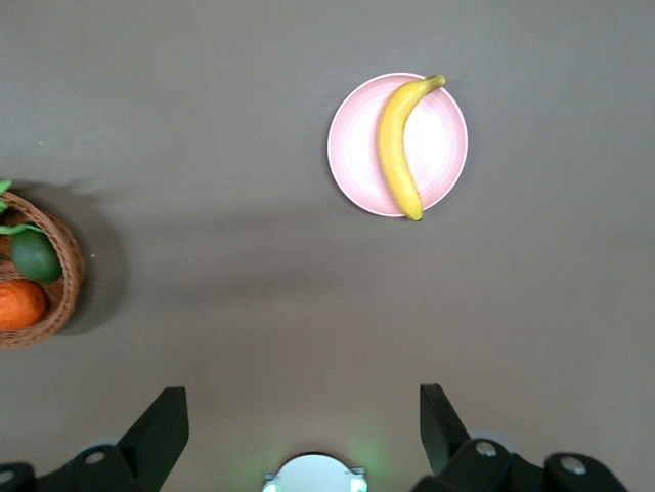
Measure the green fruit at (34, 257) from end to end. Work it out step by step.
Actual size ≈ 7.6 cm
Edge pixels: (19, 232), (49, 282)
Apparent size = √((49 - 19)² + (282 - 232)²) = 58 px
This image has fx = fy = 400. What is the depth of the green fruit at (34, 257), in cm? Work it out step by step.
Distance = focal length × actual size / apparent size = 400 × 7.6 / 58 = 52.4 cm
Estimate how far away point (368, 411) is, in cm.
69.1
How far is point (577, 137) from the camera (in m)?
0.57
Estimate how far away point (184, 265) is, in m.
0.62
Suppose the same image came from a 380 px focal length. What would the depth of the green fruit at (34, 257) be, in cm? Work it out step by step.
Distance = focal length × actual size / apparent size = 380 × 7.6 / 58 = 49.8 cm
